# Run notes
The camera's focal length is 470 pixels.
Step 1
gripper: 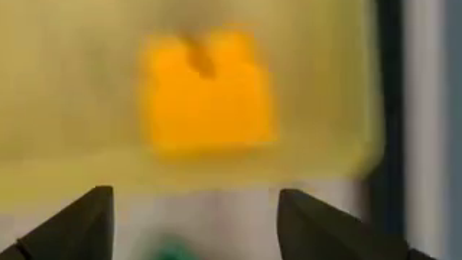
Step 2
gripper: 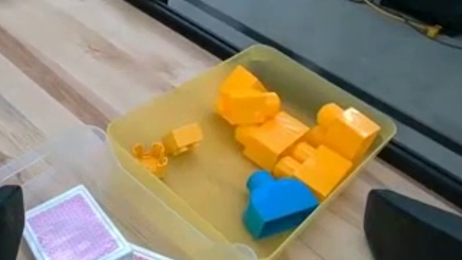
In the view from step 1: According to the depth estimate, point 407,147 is 272 millimeters from the camera.
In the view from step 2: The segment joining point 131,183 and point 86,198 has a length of 44 millimeters.
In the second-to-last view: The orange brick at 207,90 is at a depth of 240 millimeters.
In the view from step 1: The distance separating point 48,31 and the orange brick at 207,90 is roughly 100 millimeters.
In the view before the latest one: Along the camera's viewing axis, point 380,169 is 274 millimeters out.
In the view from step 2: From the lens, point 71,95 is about 535 millimeters away.
